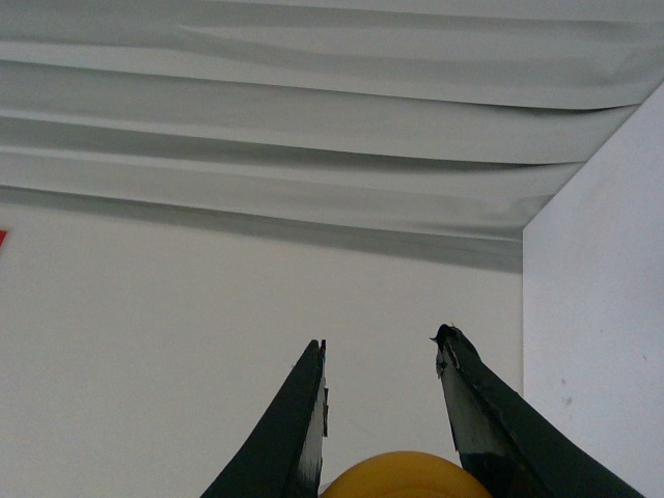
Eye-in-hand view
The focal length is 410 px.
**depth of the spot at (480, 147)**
524 millimetres

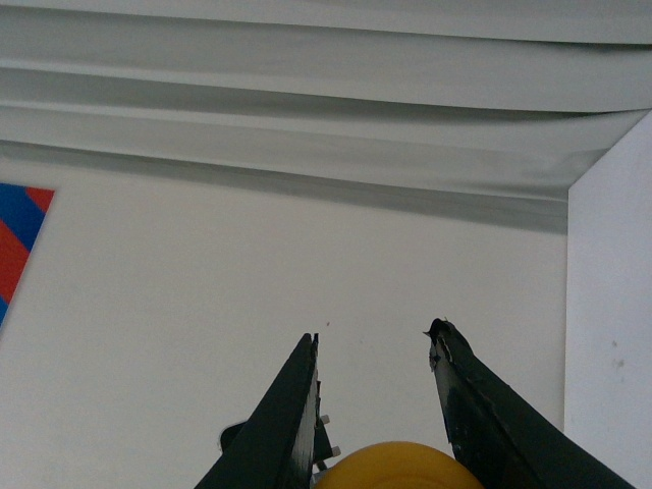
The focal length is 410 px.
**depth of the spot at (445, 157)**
645 millimetres

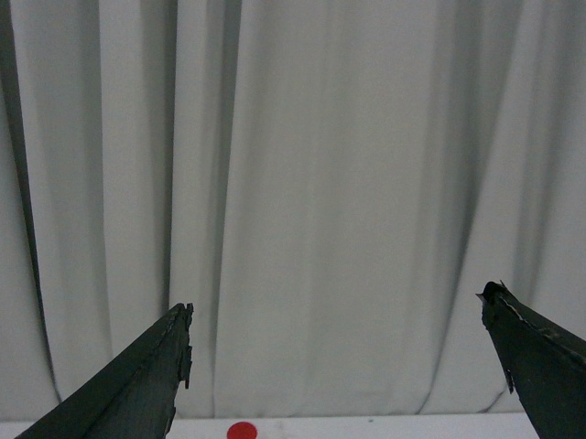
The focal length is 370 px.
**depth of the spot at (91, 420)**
61 millimetres

